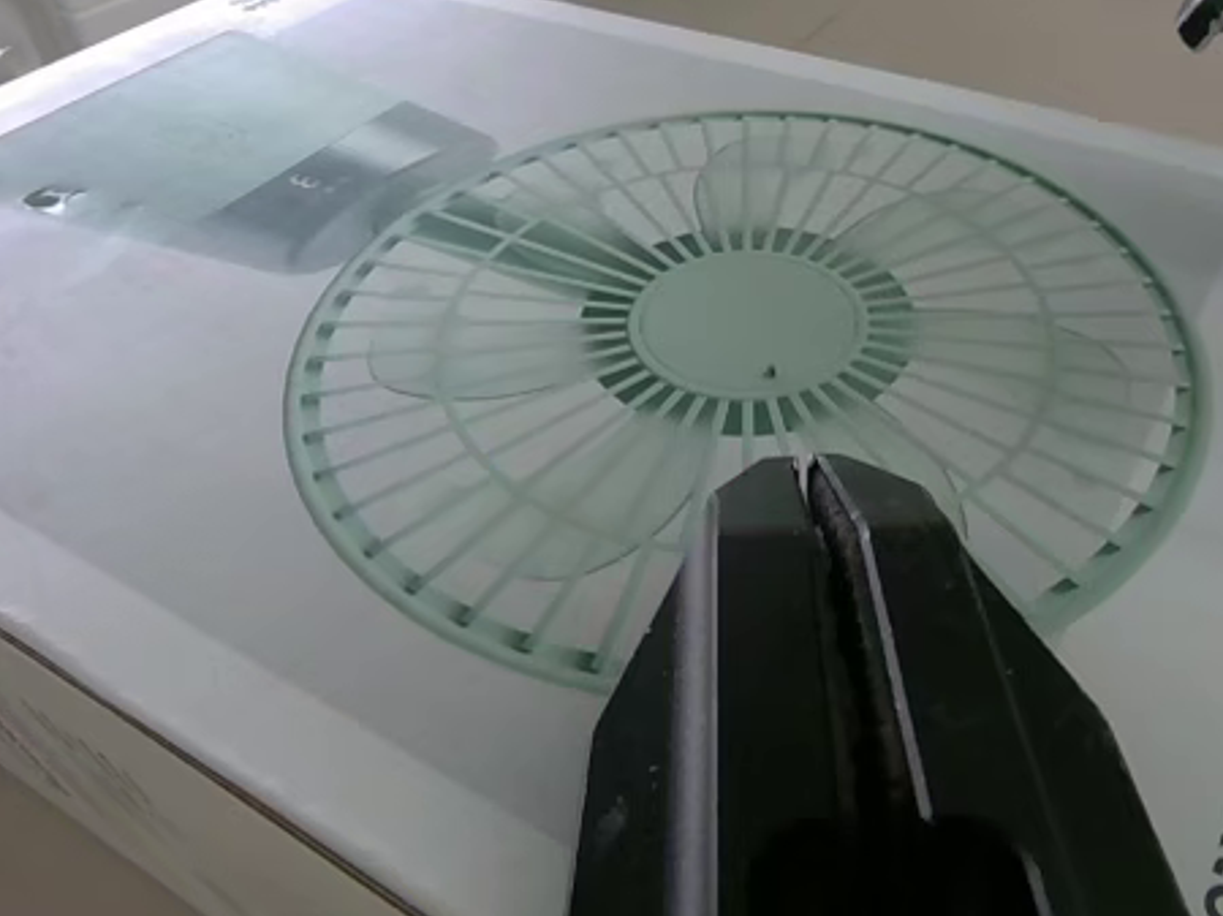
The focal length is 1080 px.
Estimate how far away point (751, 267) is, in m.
0.142
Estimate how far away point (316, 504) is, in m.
0.111
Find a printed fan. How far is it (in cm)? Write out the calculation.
Pixel: (754, 332)
Opposite edges: (289, 447), (1186, 332)
Apparent size = √((1186 − 289)² + (447 − 332)²) = 904 px
Real size ≈ 10.6 cm
Distance = focal length × real size ÷ apparent size = 1080 × 10.6 ÷ 904 = 12.7 cm
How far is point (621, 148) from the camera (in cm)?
16.6
